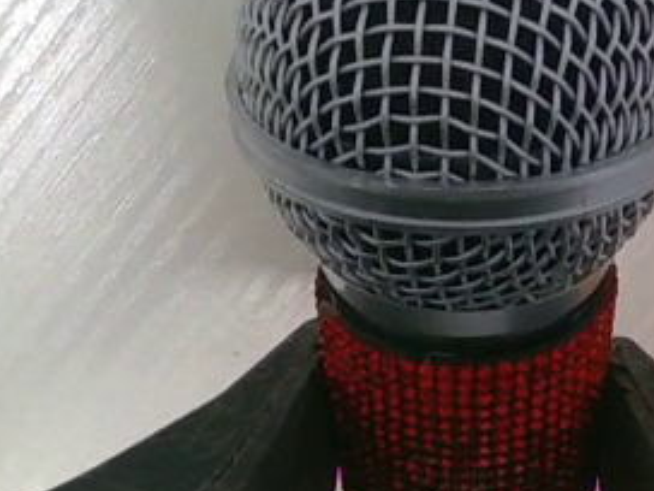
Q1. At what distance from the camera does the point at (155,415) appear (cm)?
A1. 17.4

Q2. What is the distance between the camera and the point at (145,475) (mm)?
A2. 88

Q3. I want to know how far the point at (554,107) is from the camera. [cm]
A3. 8.4

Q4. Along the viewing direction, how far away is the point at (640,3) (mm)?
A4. 88

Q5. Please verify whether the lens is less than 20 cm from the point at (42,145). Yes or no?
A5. Yes.

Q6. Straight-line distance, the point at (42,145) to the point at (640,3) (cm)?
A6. 9.5

